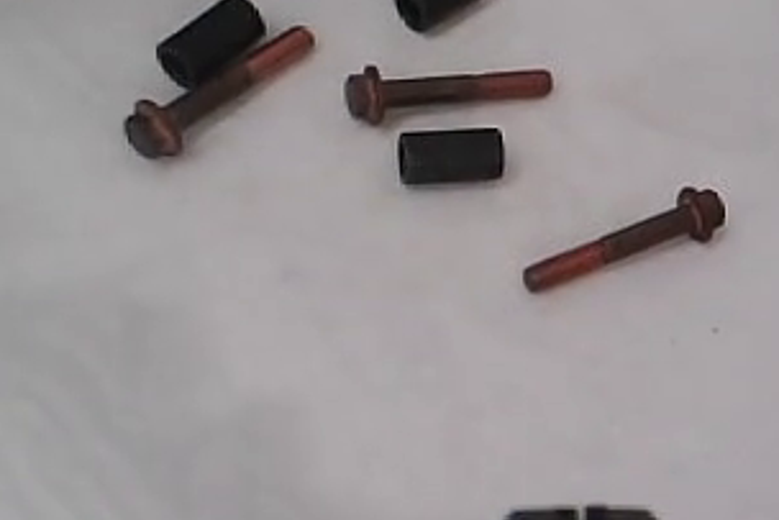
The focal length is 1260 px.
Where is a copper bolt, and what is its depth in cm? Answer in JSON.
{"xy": [160, 126], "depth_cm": 40.1}
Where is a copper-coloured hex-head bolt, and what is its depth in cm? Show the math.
Location: (370, 96)
Endpoints: (347, 94), (536, 99)
Span in the image = sqrt((536 - 347)^2 + (99 - 94)^2) = 189 px
Real span ≈ 6.8 cm
Depth = focal length * real span / span in the image = 1260 * 6.8 / 189 = 45.3 cm
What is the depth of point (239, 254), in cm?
40.1
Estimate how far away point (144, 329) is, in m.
0.38
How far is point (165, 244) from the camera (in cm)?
39.8
